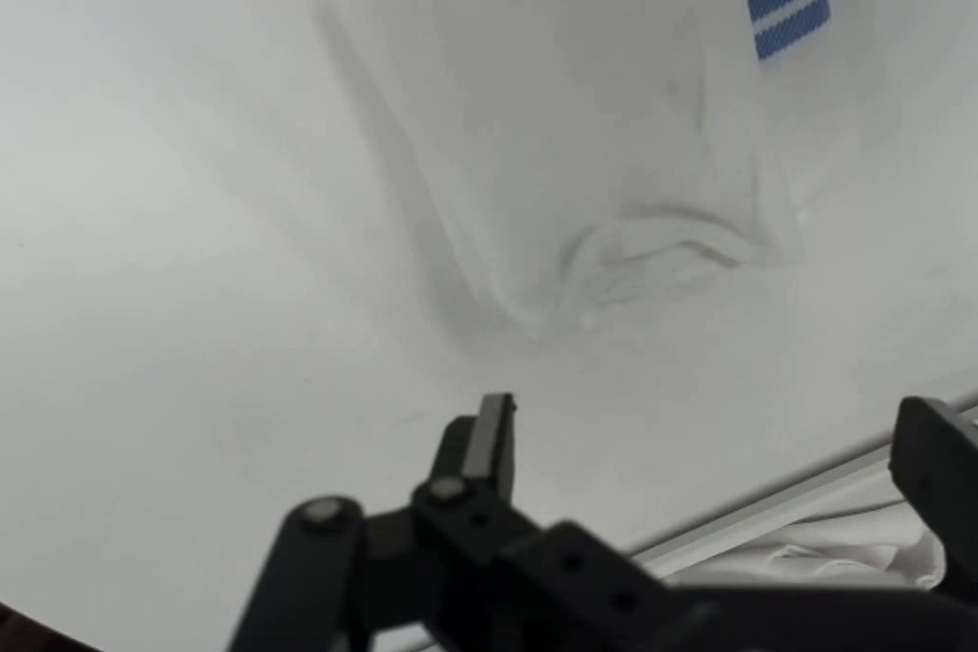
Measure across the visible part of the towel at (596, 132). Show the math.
True span: about 15.6 cm
Endpoints: (420, 172), (760, 95)
Span in the image = sqrt((760 - 420)^2 + (172 - 95)^2) = 349 px
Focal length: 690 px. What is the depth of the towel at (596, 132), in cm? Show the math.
Depth = focal length * true span / span in the image = 690 * 15.6 / 349 = 30.8 cm
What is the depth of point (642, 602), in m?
0.084
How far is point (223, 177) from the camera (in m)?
0.319
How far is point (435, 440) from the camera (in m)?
0.426
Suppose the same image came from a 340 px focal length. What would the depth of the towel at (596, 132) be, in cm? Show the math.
Depth = focal length * true span / span in the image = 340 * 15.6 / 349 = 15.2 cm
